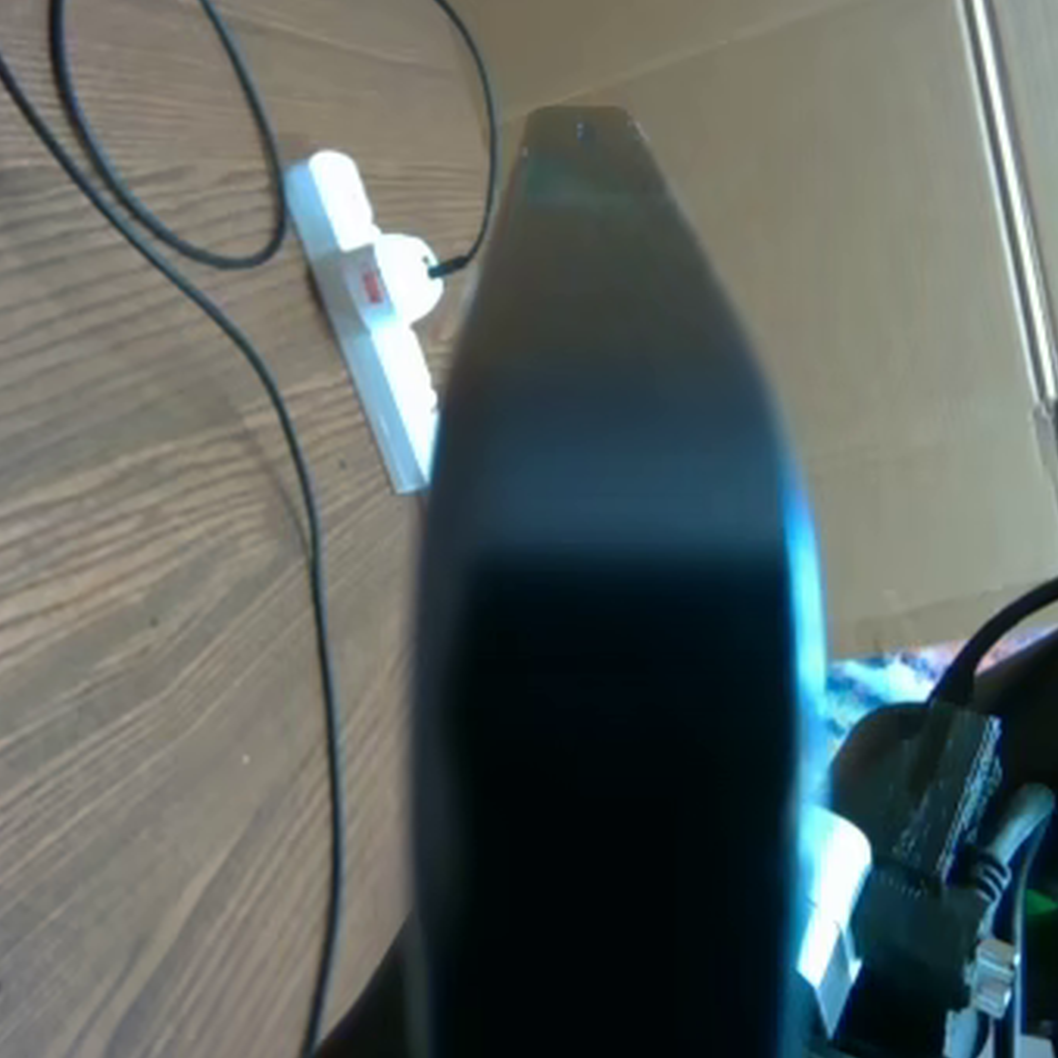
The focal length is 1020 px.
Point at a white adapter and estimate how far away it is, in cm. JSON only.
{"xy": [372, 266], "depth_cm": 56.9}
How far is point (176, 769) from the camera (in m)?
0.404
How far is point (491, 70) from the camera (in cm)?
92.9
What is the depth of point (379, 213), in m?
0.689
